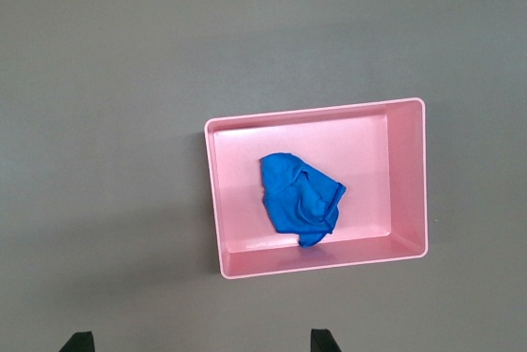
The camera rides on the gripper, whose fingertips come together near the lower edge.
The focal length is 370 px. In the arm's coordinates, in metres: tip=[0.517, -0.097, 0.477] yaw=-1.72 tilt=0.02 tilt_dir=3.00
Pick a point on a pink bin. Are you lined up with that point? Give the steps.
Pink bin: at (216, 203)
Where the gripper would land: (217, 205)
Offset right in the picture ≈ -0.001 m
Offset up in the picture ≈ 0.001 m
Picture right, in the arm's axes = (cos(yaw), sin(yaw)) = (cos(-1.72), sin(-1.72)) = (-0.149, -0.989)
Picture up, in the arm's axes = (-sin(yaw), cos(yaw)) = (0.989, -0.149)
Move = offset right · picture right + offset up · picture up = -0.001 · (-0.149, -0.989) + 0.001 · (0.989, -0.149) = (0.001, 0.001) m
New position = tip + move = (0.517, -0.097) + (0.001, 0.001) = (0.518, -0.096) m
Length of the move = √(0.001² + 0.001²) = 0.001 m
Lined up (within 0.02 m)? 0.001 < 0.02, so yes
